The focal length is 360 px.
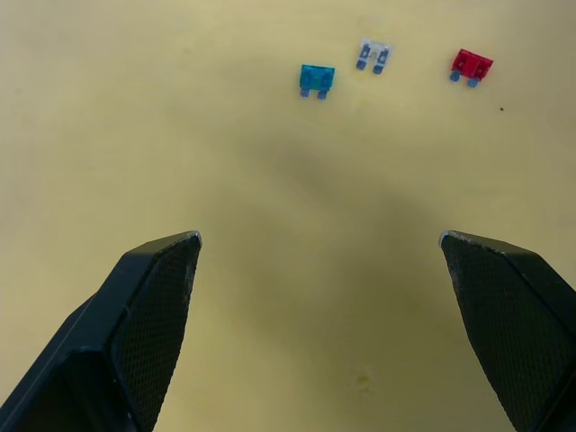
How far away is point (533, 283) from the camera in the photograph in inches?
2.65

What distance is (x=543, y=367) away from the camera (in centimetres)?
6.3

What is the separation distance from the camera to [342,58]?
200 mm

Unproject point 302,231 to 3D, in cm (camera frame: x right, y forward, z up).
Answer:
(0.6, 16.1, -0.7)

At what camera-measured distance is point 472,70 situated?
0.186m

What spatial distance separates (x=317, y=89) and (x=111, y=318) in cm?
16.8

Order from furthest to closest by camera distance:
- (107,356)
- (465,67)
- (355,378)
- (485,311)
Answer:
(465,67), (355,378), (485,311), (107,356)

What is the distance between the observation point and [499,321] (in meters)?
0.075

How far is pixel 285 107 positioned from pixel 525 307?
0.155 metres

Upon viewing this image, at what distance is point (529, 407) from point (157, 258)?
79 millimetres

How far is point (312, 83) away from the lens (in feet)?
0.635

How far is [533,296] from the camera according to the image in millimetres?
66

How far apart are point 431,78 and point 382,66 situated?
0.028 meters

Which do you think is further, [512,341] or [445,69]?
[445,69]

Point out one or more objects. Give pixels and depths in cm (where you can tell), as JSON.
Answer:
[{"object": "red fuse", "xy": [472, 66], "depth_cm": 18.5}, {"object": "grey-clear fuse", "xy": [372, 54]}, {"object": "teal fuse", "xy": [316, 79], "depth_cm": 19.3}]

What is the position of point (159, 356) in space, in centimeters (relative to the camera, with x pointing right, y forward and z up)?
(-2.7, 7.2, -2.9)

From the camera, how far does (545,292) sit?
0.214 feet

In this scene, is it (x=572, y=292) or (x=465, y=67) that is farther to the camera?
(x=465, y=67)
